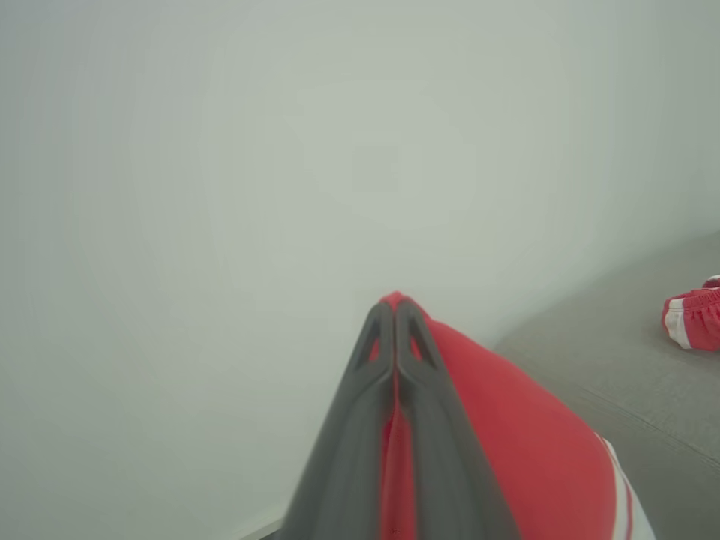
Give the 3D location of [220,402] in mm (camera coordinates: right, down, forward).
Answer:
(-217, 208, 589)

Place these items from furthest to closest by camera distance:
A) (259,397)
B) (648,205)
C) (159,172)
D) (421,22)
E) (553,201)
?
1. (648,205)
2. (553,201)
3. (259,397)
4. (421,22)
5. (159,172)

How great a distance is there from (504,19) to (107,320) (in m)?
0.74

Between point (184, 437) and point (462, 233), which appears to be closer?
point (184, 437)

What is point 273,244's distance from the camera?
0.56m

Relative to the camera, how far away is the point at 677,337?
41.1cm

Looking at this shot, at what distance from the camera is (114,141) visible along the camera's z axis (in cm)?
45.6

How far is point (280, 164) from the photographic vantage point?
1.739ft

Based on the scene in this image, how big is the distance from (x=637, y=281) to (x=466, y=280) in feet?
1.07

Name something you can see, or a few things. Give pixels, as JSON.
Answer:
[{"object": "red cloth", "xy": [521, 451]}]

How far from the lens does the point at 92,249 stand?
0.48 meters

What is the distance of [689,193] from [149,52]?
127.4 cm

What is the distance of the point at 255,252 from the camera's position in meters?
0.55

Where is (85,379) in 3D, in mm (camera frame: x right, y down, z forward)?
(-363, 145, 509)

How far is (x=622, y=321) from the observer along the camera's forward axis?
1.676 feet

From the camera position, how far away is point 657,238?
931 mm

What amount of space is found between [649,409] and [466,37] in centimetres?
58.9
